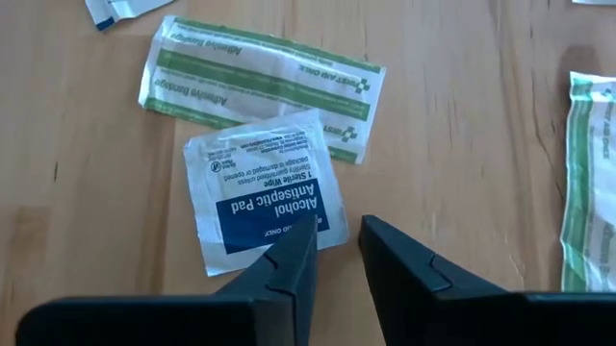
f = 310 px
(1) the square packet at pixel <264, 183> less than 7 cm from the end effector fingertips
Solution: yes
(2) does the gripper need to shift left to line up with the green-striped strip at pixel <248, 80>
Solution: yes
